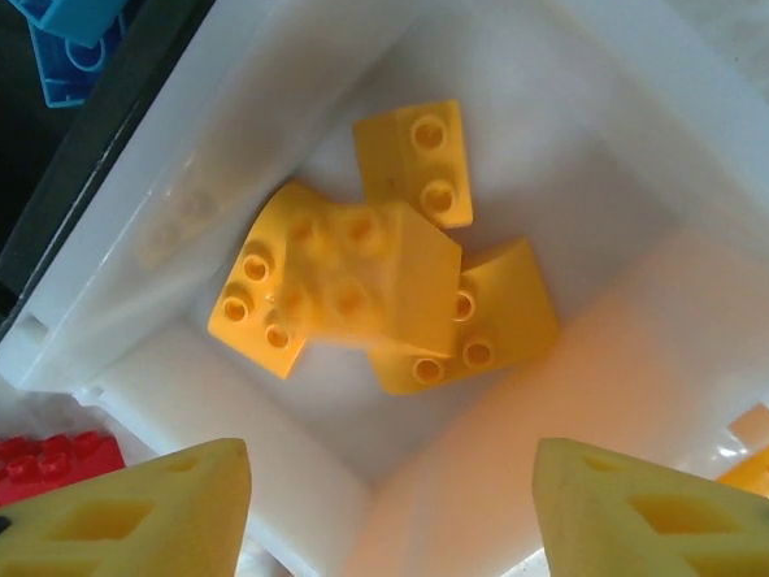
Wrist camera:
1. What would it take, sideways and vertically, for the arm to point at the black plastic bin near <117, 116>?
5.1 cm left, then 5.7 cm up.
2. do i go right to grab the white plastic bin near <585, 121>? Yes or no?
Yes.
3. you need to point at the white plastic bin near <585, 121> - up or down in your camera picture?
Up.
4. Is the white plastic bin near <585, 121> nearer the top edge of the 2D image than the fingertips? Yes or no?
Yes.
